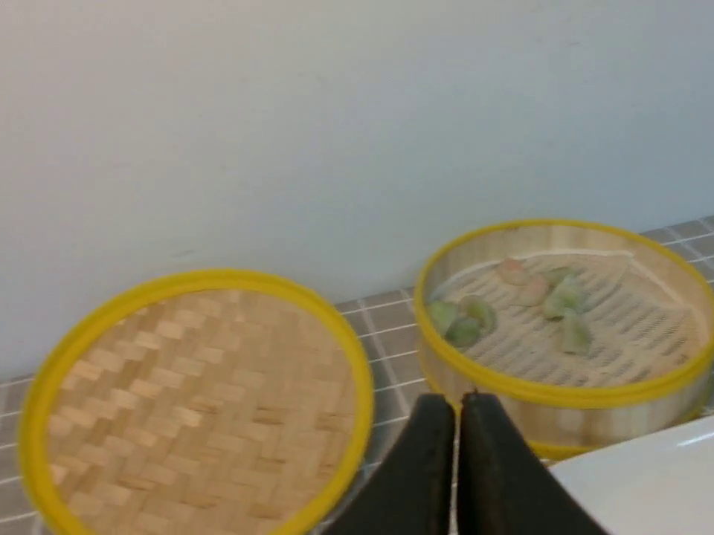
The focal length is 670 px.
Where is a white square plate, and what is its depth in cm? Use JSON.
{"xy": [678, 461], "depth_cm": 50.8}
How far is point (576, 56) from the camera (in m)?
0.66
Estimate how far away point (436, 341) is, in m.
0.55
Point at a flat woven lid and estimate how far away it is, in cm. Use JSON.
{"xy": [195, 402], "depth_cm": 55.1}
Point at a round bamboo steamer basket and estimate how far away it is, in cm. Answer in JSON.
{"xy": [619, 394], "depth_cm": 49.0}
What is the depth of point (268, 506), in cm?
48.8
